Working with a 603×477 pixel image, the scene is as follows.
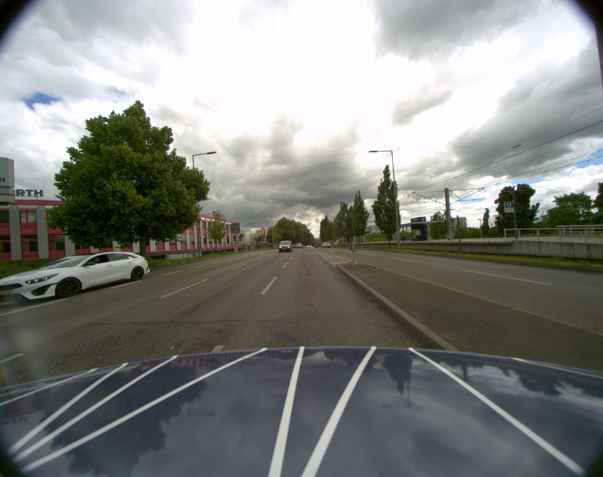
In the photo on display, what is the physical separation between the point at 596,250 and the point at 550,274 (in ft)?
27.5

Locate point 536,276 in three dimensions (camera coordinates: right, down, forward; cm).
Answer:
(880, 133, 796)

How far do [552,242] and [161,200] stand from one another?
27400 millimetres

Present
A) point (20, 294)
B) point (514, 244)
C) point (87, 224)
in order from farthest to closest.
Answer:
point (514, 244), point (87, 224), point (20, 294)

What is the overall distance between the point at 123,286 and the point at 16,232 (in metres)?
29.2

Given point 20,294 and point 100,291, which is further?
point 100,291

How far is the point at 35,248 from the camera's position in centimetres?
2601

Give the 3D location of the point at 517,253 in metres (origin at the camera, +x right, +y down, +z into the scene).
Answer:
(16.72, 0.95, 16.46)

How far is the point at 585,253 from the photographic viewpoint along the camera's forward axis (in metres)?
12.7

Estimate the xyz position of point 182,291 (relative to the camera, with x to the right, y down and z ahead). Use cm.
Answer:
(-424, 179, 750)

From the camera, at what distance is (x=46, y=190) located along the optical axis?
26553 millimetres

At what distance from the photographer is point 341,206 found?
48457mm

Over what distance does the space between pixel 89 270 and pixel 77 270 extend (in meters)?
0.32

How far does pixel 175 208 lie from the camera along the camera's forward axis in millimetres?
14949

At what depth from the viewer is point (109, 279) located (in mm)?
8197

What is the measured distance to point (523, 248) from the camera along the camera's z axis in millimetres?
16050

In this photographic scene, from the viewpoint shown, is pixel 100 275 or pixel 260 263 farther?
pixel 260 263

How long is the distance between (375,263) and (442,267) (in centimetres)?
379

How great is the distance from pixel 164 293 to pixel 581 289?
1273 cm

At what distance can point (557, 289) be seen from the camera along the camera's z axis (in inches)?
241

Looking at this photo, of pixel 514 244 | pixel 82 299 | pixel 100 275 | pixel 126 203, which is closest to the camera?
pixel 82 299

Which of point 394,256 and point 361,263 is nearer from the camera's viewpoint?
point 361,263

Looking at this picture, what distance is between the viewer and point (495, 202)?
4282cm
